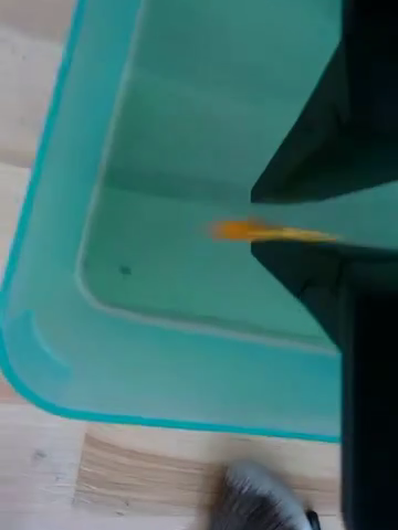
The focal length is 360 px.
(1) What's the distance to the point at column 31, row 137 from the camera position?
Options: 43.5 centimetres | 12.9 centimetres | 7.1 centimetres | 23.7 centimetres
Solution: 12.9 centimetres
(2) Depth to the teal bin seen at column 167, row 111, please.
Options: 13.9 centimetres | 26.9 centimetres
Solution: 13.9 centimetres
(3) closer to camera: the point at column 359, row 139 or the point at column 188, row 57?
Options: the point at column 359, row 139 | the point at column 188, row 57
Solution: the point at column 359, row 139
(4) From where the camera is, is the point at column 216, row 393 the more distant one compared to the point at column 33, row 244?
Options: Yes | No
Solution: Yes
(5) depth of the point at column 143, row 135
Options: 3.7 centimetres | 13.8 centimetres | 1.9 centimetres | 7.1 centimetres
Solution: 13.8 centimetres
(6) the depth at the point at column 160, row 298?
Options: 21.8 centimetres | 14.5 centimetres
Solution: 14.5 centimetres
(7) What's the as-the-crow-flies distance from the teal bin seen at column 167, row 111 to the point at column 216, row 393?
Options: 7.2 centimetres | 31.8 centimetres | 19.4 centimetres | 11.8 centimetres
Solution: 11.8 centimetres
